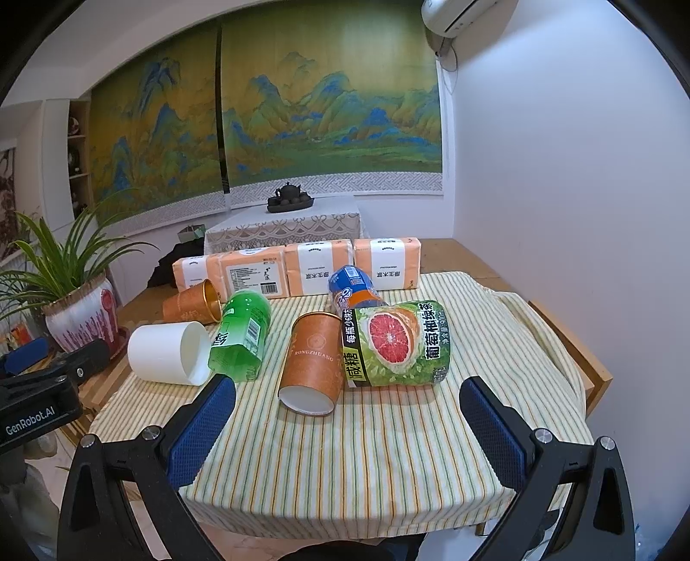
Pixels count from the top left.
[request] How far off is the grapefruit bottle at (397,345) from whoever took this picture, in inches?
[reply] 8.9 inches
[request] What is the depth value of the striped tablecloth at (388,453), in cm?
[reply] 19.9 centimetres
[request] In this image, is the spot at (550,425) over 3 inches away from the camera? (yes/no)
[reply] yes
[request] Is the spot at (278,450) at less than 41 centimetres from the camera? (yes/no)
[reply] yes
